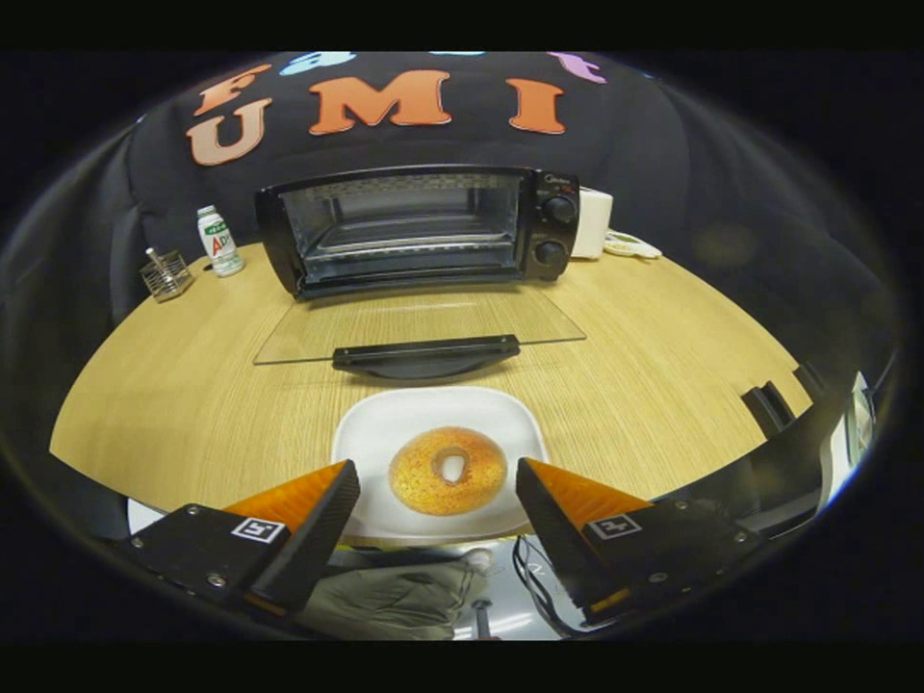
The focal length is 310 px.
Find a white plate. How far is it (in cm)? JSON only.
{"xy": [393, 415], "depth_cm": 25.4}
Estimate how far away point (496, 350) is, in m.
0.261
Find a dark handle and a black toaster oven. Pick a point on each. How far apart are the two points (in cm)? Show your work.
Dark handle: pixel (449, 357), depth ≈ 26.2 cm
Black toaster oven: pixel (435, 246), depth ≈ 37.7 cm
Offset across the image ≈ 16.3 cm
Depth offset = 37.7 − 26.2 = 11.5 cm
Total distance = √(offset across the image² + depth offset²) = √(16.3² + 11.5²) = 19.9 cm
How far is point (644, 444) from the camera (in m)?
0.224
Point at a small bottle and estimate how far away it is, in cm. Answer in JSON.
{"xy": [213, 229], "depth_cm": 46.2}
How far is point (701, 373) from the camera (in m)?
0.274
